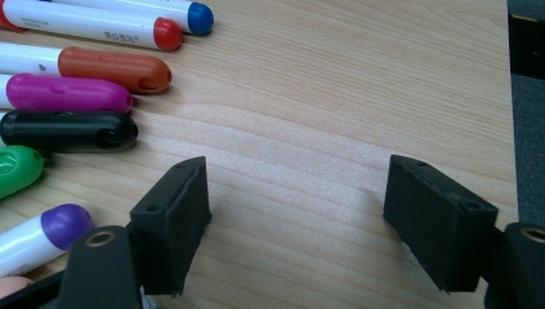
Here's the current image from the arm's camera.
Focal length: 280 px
- Next: the surface at (x=170, y=281) or the surface at (x=371, y=216), which is closer to the camera?
= surface at (x=170, y=281)
- Next: the surface at (x=286, y=263) or the surface at (x=398, y=88), which is closer to the camera?
= surface at (x=286, y=263)
- Next: the surface at (x=485, y=242) or the surface at (x=349, y=289), which is closer to the camera?
= surface at (x=485, y=242)
- Estimate the distance that separates the surface at (x=485, y=242) and the surface at (x=398, y=88). (in centimetres)
= 9.2
- What's the distance to the surface at (x=333, y=151) from the camera position in centimetres?
= 11.9
